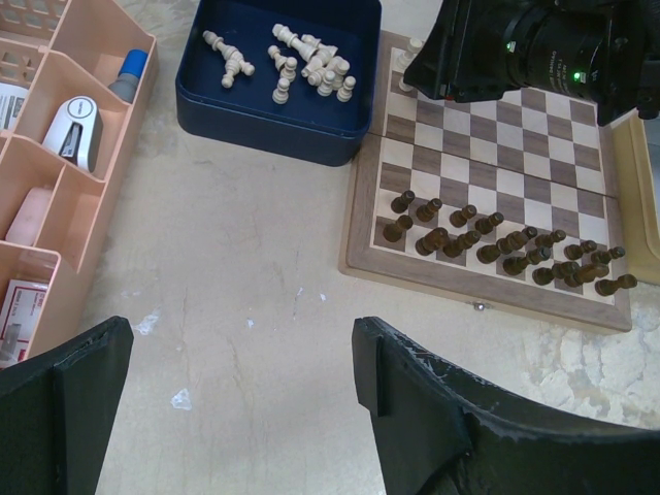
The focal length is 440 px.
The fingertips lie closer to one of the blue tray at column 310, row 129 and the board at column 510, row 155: the blue tray.
